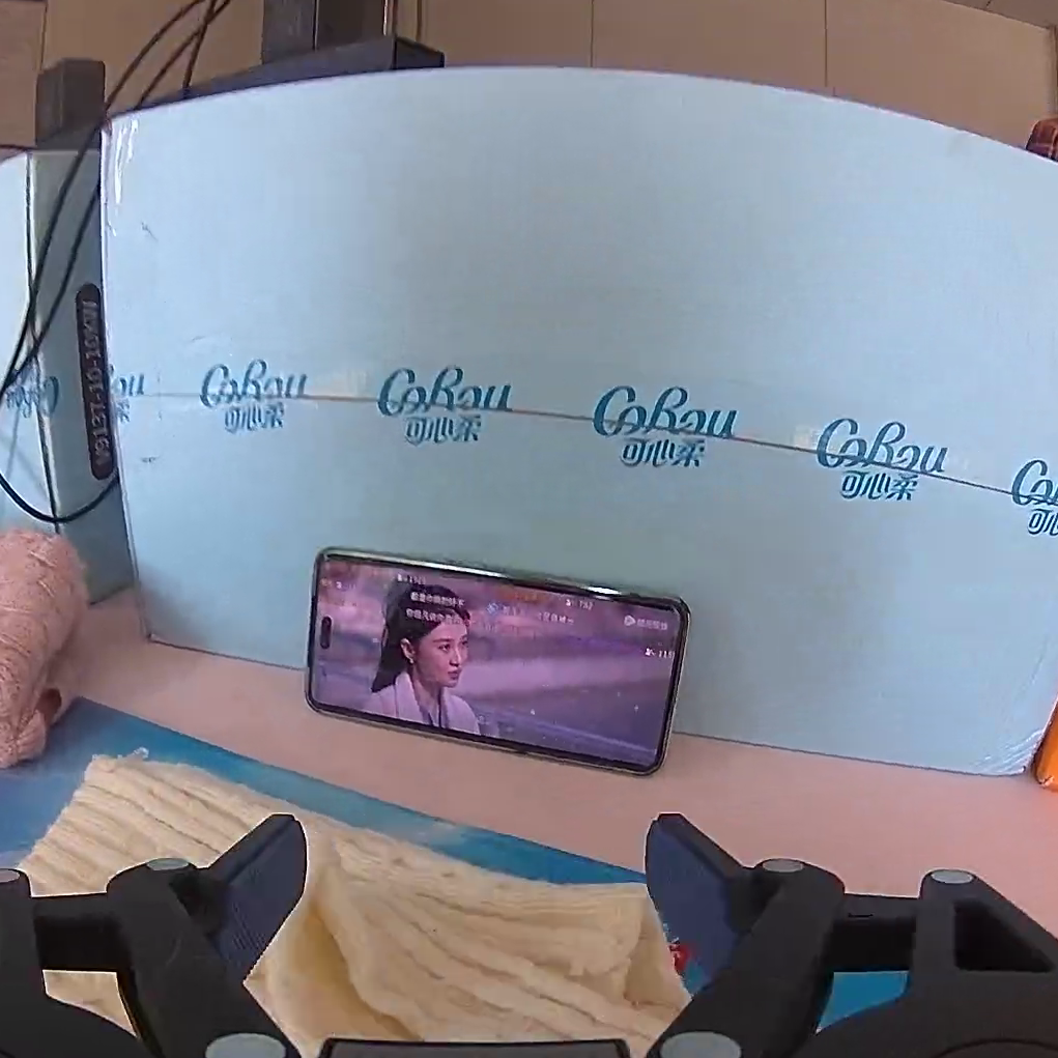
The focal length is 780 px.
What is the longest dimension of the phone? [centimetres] about 16.4 centimetres
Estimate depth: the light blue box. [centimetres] about 26.9 centimetres
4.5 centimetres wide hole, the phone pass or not no
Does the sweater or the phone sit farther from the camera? the phone
